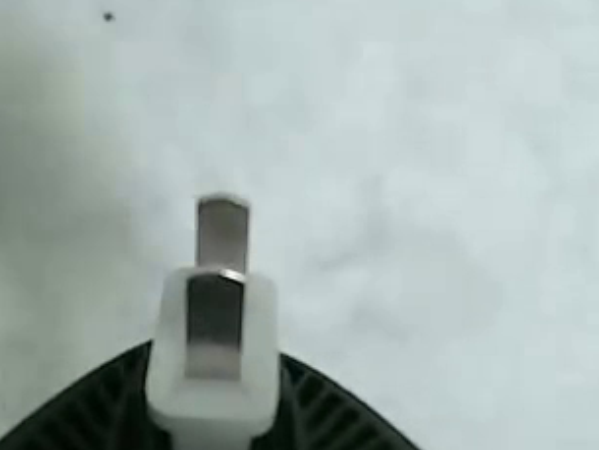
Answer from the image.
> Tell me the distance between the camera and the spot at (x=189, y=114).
Approximately 127 mm.
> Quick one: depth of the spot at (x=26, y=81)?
It's roughly 120 mm from the lens.
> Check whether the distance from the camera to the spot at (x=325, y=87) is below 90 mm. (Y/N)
N.
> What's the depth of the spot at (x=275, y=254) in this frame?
It's roughly 147 mm from the lens.
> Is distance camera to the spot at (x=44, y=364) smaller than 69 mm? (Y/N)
N.
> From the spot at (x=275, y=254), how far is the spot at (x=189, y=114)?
Best guess: 31 mm.
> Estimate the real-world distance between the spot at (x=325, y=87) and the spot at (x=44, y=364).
Straight line: 72 mm.
